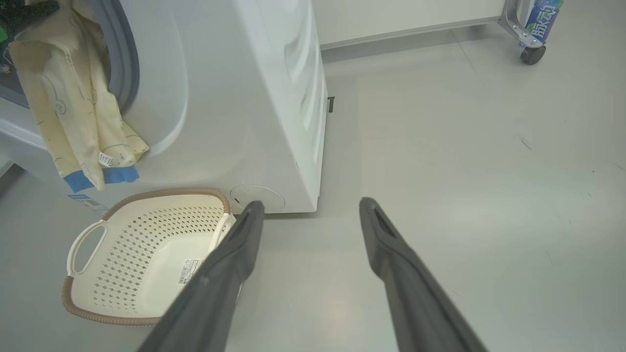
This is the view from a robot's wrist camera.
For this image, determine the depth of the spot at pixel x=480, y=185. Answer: around 18.6 inches
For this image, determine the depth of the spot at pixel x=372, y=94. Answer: around 28.0 inches
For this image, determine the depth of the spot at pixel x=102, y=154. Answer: around 13.3 inches
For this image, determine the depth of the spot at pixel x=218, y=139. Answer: around 13.5 inches
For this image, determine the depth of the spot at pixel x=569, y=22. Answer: around 27.7 inches
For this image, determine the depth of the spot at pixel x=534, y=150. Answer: around 19.3 inches
